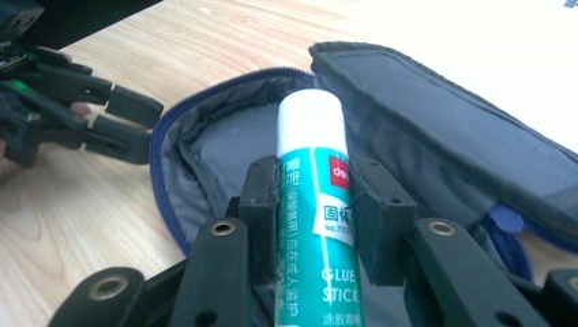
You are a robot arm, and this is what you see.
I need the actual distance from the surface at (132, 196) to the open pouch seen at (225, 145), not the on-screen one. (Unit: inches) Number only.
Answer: 3
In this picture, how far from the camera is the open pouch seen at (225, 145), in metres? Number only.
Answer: 0.22
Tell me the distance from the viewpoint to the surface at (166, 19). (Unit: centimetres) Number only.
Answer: 40
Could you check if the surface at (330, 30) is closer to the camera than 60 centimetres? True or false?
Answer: true
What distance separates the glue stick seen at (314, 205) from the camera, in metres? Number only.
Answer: 0.09
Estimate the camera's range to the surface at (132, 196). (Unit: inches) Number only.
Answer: 8
